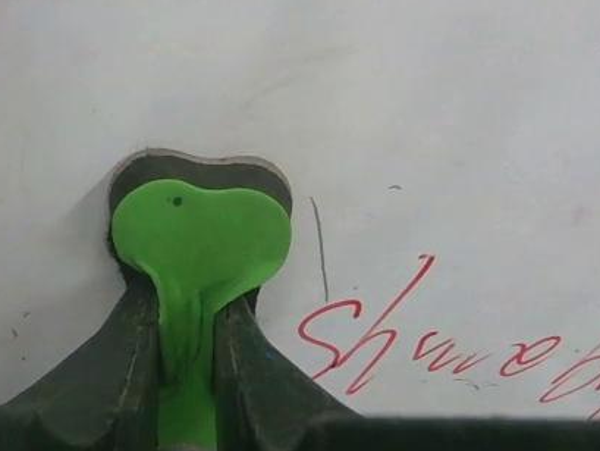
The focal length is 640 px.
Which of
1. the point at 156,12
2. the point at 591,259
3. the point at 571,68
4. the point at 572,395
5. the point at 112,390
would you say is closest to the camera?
the point at 112,390

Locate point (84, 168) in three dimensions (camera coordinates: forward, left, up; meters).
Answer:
(0.131, 0.046, 0.012)

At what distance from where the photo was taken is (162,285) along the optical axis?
12.3 cm

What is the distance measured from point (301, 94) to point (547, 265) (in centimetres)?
8.6

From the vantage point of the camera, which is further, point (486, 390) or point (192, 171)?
point (486, 390)

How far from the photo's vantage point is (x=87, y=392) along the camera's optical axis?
0.08 m

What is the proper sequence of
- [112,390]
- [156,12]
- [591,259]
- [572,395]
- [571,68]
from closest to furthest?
[112,390] < [156,12] < [571,68] < [591,259] < [572,395]

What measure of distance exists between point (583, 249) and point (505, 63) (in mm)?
61

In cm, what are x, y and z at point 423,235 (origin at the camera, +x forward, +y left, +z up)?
(16.4, -3.0, -0.3)

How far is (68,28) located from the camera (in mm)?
113

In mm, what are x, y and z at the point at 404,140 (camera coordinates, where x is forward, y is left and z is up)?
(149, -23, 19)

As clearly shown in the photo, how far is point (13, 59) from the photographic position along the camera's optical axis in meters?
0.11

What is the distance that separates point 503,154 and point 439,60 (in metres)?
0.03

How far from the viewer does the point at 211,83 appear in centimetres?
13.0

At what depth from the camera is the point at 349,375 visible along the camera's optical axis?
0.18 metres

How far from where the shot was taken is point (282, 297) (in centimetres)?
16.1

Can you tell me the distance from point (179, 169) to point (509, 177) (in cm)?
8.1

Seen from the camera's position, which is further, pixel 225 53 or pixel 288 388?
pixel 225 53

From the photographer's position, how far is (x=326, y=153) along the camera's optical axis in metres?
0.14

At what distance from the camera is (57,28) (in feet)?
0.37

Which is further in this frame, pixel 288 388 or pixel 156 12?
pixel 156 12

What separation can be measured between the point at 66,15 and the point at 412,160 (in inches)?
3.25
